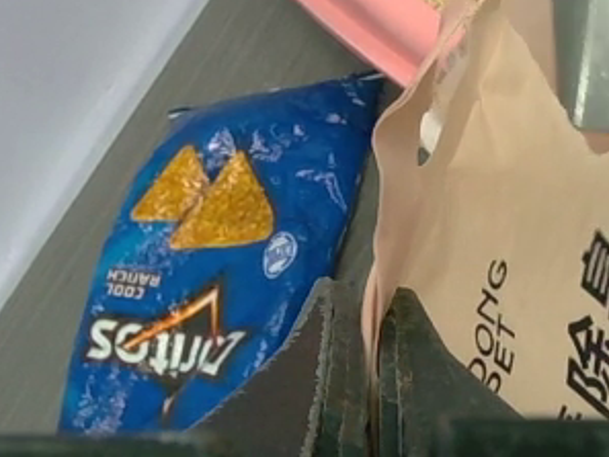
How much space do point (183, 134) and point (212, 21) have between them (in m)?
0.164

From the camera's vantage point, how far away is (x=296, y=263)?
48.0 cm

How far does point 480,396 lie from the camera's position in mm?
90

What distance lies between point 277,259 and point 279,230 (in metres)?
0.020

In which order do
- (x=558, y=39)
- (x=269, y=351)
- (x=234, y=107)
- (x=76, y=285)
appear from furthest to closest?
(x=76, y=285)
(x=234, y=107)
(x=269, y=351)
(x=558, y=39)

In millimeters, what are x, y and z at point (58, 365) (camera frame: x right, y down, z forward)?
(-178, 100, 611)

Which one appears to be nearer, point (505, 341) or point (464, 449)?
point (464, 449)

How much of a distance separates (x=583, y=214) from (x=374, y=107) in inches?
13.44

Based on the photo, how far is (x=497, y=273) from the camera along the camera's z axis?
0.576 ft

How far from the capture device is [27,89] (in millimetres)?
659

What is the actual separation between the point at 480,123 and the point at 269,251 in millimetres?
329

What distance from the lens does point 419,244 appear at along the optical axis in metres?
0.156

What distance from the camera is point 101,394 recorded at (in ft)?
1.735

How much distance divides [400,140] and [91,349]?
43.0 centimetres

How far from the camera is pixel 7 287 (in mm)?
685

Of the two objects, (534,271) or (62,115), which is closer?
(534,271)

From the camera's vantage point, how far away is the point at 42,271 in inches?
26.20

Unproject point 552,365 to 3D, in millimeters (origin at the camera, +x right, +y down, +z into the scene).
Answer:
(59, 33, 188)

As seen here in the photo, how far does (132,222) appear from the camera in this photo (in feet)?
1.795

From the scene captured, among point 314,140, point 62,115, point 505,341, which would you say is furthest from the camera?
point 62,115

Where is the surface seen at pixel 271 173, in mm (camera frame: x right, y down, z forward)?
(-20, -36, 518)

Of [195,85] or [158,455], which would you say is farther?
[195,85]

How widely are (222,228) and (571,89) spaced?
344mm
